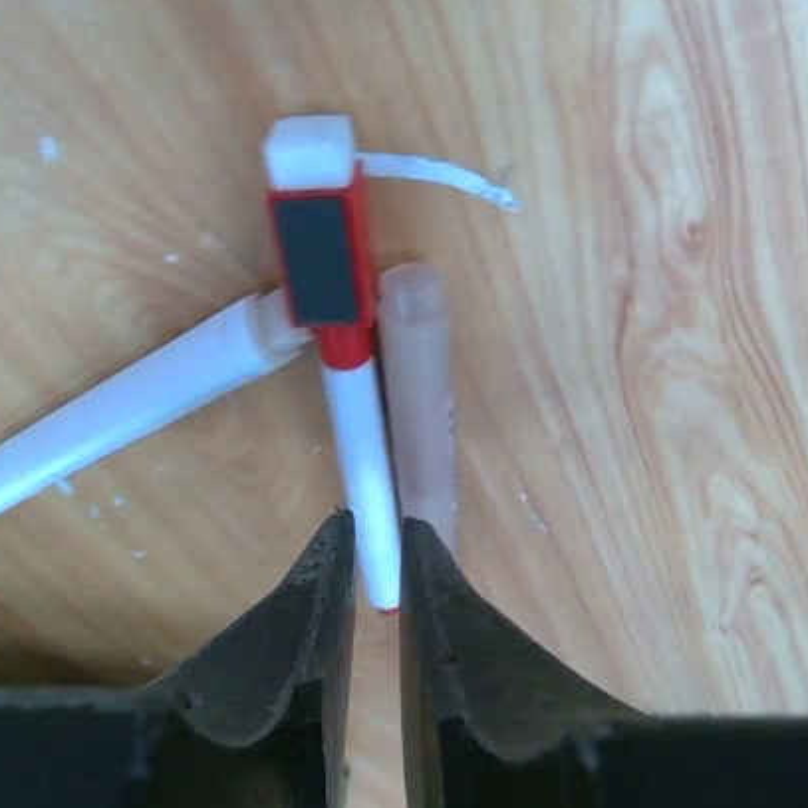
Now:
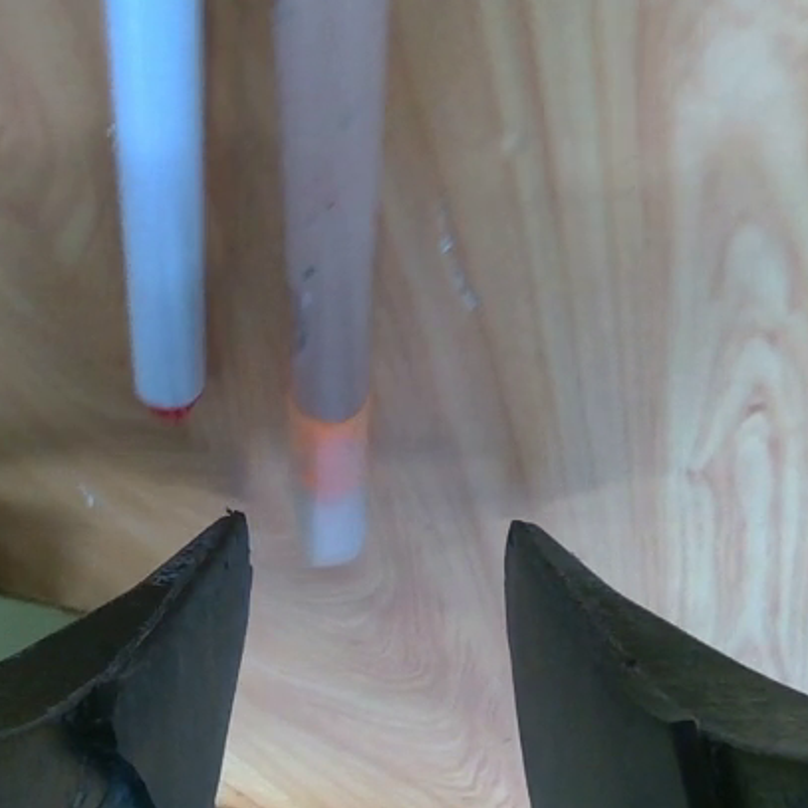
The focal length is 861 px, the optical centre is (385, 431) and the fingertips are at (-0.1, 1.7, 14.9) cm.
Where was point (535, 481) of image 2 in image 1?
[608, 639]
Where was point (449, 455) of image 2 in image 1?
[543, 626]
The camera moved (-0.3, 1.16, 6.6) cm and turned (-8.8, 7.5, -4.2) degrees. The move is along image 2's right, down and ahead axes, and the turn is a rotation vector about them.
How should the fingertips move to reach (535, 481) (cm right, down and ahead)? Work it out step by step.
Same point in image 1: (608, 639)
Lens distortion: small
Corrected for the turn = (608, 639) rotated by (8.8, -7.5, 4.2) degrees = (477, 511)
Shift in x = 477 − 535 = -58 px
Pixels from centre = 477 − 385 = 92 px
Depth = (focal length × move right − pixels from centre × move ahead) ÷ shift = (861 × (-0.3) − 92 × 6.6) ÷ (-58) = (-258.3 − 607.2) ÷ (-58) = -865.5 ÷ (-58) = 14.9 cm
Right of the camera = (x − centre x) × depth ÷ focal length = (535 − 385) × 14.9 ÷ 861 = 2.6 cm
Down from the camera = (y − centre y) × depth ÷ focal length = (481 − 431) × 14.9 ÷ 861 = 0.9 cm
From the fingertips = (right, down, depth) − fingertips = (2.6, 0.9, 14.9) − (-0.1, 1.7, 14.9) = (2.7, -0.8, 0.0) cm
If I closed now, would that point be between the fingertips? maybe
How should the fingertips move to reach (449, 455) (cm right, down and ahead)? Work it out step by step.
Same point in image 1: (543, 626)
Lens distortion: small
Corrected for the turn = (543, 626) rotated by (8.8, -7.5, 4.2) degrees = (417, 495)
Shift in y = 495 − 455 = 40 px
Pixels from centre = 495 − 431 = 64 px
Depth = (focal length × move down − pixels from centre × move ahead) ÷ shift = (861 × 1.16 − 64 × 6.6) ÷ 40 = (998.76 − 422.4) ÷ 40 = 576.36 ÷ 40 = 14.4 cm
Right of the camera = (x − centre x) × depth ÷ focal length = (449 − 385) × 14.4 ÷ 861 = 1.1 cm
Down from the camera = (y − centre y) × depth ÷ focal length = (455 − 431) × 14.4 ÷ 861 = 0.4 cm
From the fingertips = (right, down, depth) − fingertips = (1.1, 0.4, 14.4) − (-0.1, 1.7, 14.9) = (1.2, -1.3, -0.5) cm
If I closed now, would that point be between the fingertips? maybe
